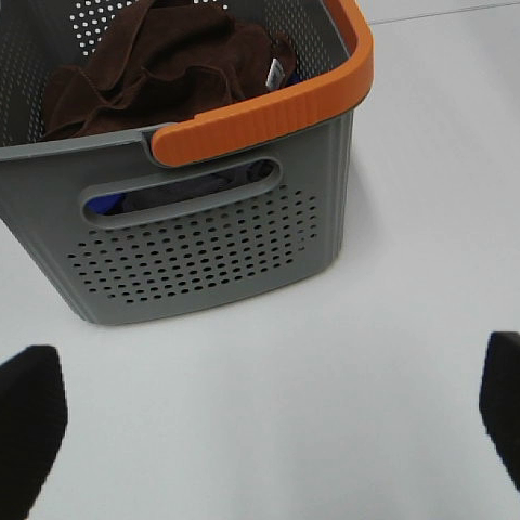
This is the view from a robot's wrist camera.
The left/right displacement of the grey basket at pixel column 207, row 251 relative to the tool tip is 3.9 cm left.
